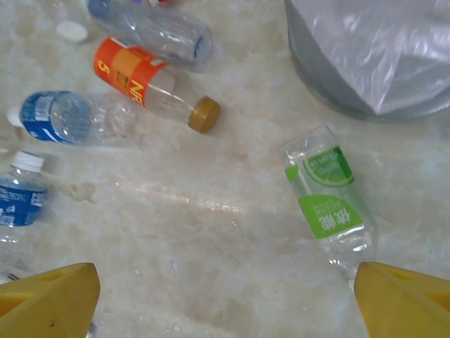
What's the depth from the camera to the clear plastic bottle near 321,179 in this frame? Looks like 251 mm.
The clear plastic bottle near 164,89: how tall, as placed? It's 64 mm tall.
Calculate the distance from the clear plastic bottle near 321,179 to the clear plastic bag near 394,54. My estimate is 158 mm.
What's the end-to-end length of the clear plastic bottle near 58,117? About 163 mm.
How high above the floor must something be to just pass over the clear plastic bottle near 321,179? Its top is 57 mm up.
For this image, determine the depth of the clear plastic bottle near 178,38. It's roughly 315 mm from the lens.
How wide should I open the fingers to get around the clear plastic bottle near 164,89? 53 mm or so.
